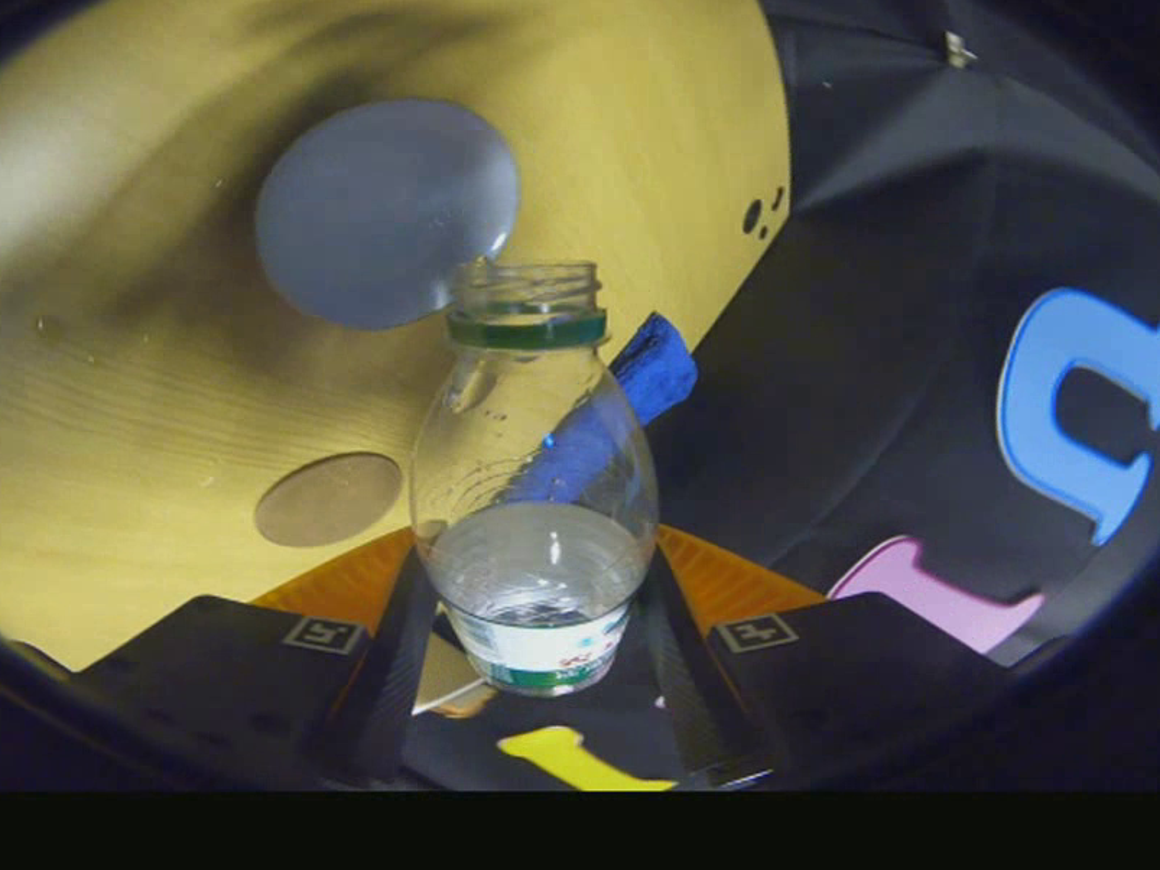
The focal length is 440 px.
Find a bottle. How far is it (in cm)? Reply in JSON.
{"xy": [529, 460], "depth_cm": 9.6}
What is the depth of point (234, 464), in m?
0.161
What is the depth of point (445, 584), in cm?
10.6
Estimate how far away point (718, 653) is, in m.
0.065
